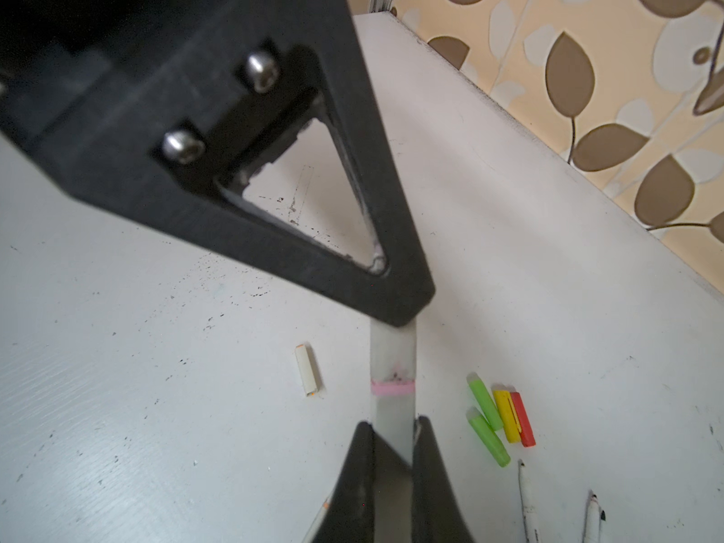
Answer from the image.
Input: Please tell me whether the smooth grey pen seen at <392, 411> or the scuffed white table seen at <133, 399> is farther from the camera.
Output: the scuffed white table
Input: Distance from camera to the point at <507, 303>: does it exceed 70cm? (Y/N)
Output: N
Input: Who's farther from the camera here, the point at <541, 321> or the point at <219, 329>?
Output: the point at <541, 321>
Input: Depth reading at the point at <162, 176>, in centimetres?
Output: 6.1cm
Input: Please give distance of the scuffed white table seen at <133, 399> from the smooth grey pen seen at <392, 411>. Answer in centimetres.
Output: 23.5cm
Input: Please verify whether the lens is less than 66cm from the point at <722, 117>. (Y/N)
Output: Y
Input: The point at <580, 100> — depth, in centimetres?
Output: 45.3cm
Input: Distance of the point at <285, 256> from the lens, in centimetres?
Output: 7.3cm
